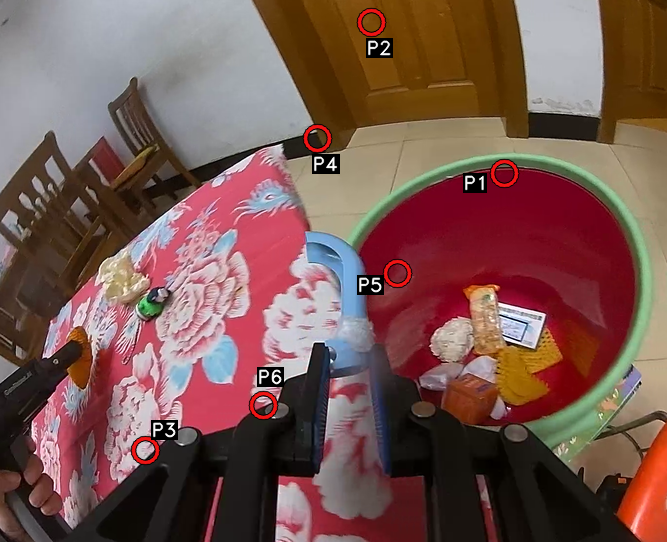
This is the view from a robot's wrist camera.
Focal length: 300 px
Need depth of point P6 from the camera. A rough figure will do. 162 millimeters
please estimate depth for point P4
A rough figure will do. 1422 millimeters
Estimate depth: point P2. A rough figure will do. 1001 millimeters
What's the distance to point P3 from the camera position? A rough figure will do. 168 millimeters
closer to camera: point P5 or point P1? point P1
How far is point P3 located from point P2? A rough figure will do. 1528 millimeters
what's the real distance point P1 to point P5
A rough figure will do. 149 millimeters
